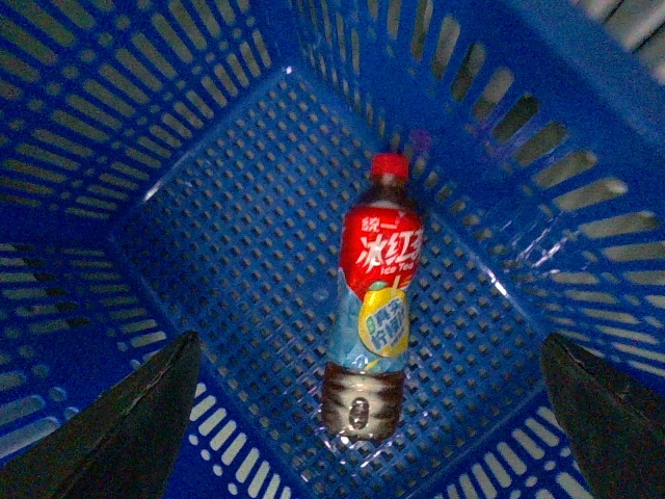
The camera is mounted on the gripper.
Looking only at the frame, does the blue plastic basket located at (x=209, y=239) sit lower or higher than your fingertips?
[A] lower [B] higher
[B]

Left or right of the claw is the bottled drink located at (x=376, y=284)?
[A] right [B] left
[A]

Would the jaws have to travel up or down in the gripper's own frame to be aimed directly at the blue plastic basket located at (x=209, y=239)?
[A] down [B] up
[A]

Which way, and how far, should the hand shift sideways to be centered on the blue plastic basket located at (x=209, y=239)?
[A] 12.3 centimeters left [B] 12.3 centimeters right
[A]

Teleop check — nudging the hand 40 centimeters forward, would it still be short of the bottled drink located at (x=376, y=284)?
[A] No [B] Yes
[A]

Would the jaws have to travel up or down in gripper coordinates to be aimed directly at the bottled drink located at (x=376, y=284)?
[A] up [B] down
[B]

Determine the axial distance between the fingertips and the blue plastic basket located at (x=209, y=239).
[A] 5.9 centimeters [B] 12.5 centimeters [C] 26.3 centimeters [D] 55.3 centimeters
[C]

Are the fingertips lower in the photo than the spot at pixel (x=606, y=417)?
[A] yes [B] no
[B]

